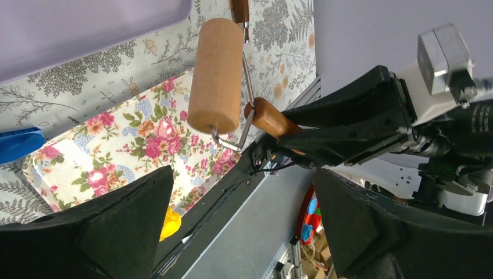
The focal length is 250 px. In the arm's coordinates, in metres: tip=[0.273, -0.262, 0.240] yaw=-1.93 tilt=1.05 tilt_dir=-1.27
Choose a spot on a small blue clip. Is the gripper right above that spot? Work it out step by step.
Small blue clip: pixel (21, 142)
Where the gripper would land: (81, 121)
Gap right in the picture ≈ -0.055 m
Gap up in the picture ≈ -0.007 m
Picture right, in the arm's axes = (cos(yaw), sin(yaw)) = (cos(-1.93), sin(-1.93)) = (-0.352, -0.936)
Picture up, in the arm's axes = (-sin(yaw), cos(yaw)) = (0.936, -0.352)
Move = gap right × picture right + gap up × picture up = -0.055 × (-0.352, -0.936) + (-0.007) × (0.936, -0.352) = (0.013, 0.054) m
Target = tip + move = (0.273, -0.262) + (0.013, 0.054) = (0.286, -0.208) m
Distance to move = √(0.013² + 0.054²) = 0.056 m
Lined up (within 0.02 m)? 0.056 ≥ 0.02, so no
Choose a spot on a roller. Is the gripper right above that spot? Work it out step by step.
Roller: pixel (214, 104)
Where the gripper would land: (81, 121)
Gap right in the picture ≈ 0.020 m
Gap up in the picture ≈ 0.035 m
Picture right, in the arm's axes = (cos(yaw), sin(yaw)) = (cos(-1.93), sin(-1.93)) = (-0.352, -0.936)
Picture up, in the arm's axes = (-sin(yaw), cos(yaw)) = (0.936, -0.352)
Move = gap right × picture right + gap up × picture up = 0.020 × (-0.352, -0.936) + 0.035 × (0.936, -0.352) = (0.026, -0.031) m
Target = tip + move = (0.273, -0.262) + (0.026, -0.031) = (0.299, -0.293) m
Distance to move = √(0.026² + (-0.031)²) = 0.040 m
Lined up (within 0.02 m)? 0.040 ≥ 0.02, so no
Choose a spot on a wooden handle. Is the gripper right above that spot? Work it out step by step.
Wooden handle: pixel (243, 15)
Where the gripper would land: (81, 121)
Gap right in the picture ≈ 0.272 m
Gap up in the picture ≈ 0.138 m
Picture right, in the arm's axes = (cos(yaw), sin(yaw)) = (cos(-1.93), sin(-1.93)) = (-0.352, -0.936)
Picture up, in the arm's axes = (-sin(yaw), cos(yaw)) = (0.936, -0.352)
Move = gap right × picture right + gap up × picture up = 0.272 × (-0.352, -0.936) + 0.138 × (0.936, -0.352) = (0.033, -0.303) m
Target = tip + move = (0.273, -0.262) + (0.033, -0.303) = (0.306, -0.565) m
Distance to move = √(0.033² + (-0.303)²) = 0.305 m
Lined up (within 0.02 m)? 0.305 ≥ 0.02, so no
